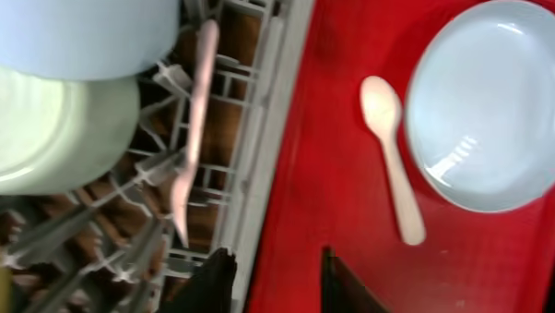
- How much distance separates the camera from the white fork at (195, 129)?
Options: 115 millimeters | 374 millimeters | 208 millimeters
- 208 millimeters
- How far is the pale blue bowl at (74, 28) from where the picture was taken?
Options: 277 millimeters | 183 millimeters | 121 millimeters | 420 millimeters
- 121 millimeters
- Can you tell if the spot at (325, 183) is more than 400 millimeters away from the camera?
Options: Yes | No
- No
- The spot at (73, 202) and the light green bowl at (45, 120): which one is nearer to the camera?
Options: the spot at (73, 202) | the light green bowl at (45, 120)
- the light green bowl at (45, 120)
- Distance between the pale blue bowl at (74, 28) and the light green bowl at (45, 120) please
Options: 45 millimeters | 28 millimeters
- 45 millimeters
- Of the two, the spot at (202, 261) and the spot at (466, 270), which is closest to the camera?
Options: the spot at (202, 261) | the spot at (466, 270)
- the spot at (202, 261)
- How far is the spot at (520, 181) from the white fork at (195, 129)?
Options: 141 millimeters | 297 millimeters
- 297 millimeters
